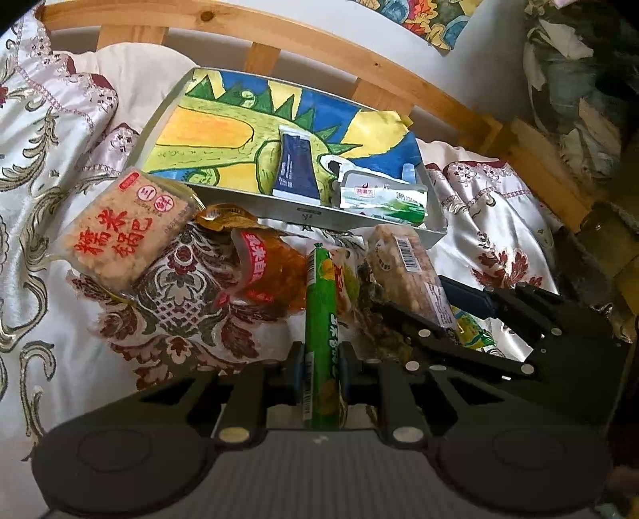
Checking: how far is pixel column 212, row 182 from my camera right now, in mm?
approx. 278 millimeters
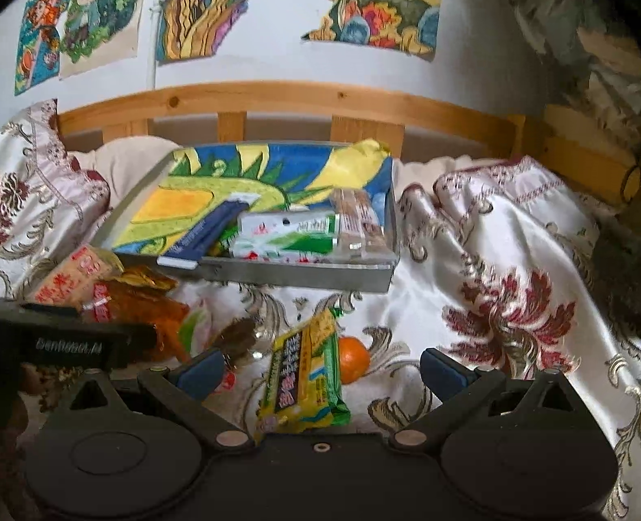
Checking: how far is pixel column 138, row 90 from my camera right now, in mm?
approx. 464 millimeters
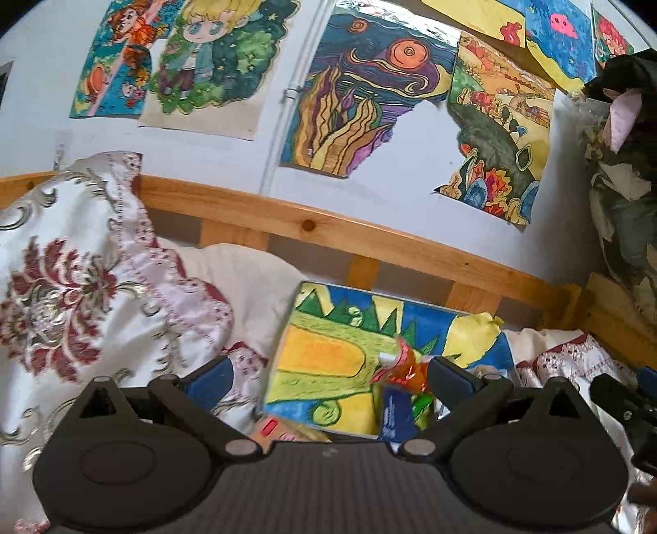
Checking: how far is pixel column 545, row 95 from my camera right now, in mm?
approx. 444 millimeters
